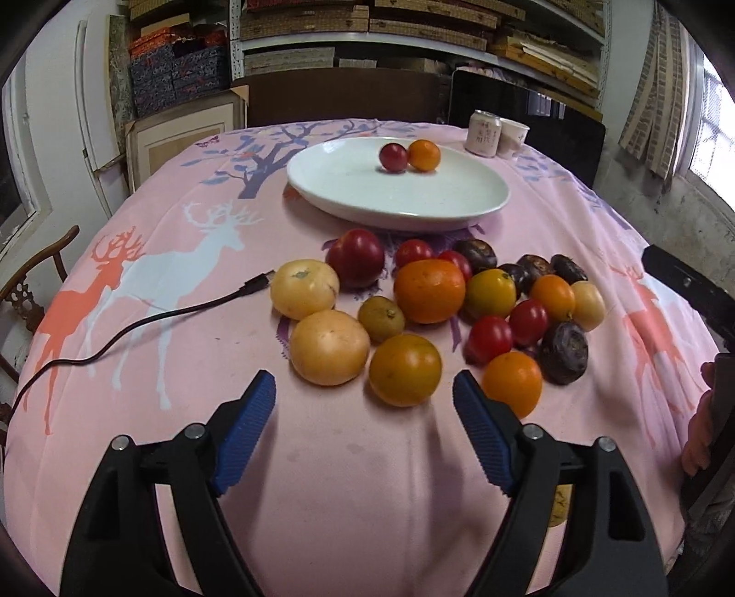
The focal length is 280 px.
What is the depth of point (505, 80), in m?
0.921
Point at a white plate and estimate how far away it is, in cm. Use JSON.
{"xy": [340, 177], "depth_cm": 32.4}
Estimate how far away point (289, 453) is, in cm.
12.4
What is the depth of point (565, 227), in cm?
29.1
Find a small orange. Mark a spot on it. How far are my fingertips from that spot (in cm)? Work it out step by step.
Where the fingertips would meet: pixel (362, 376), depth ≈ 13.1 cm
Small orange: pixel (430, 287), depth ≈ 16.1 cm
Forward = object depth − fingertip depth = 16.1 − 13.1 = 3.0 cm
Right of the fingertips ≈ 3.9 cm
Down from the fingertips ≈ -4.4 cm
Total distance = √(forward² + right² + down²) = √(3.0² + 3.9² + (-4.4)²) = 6.6 cm
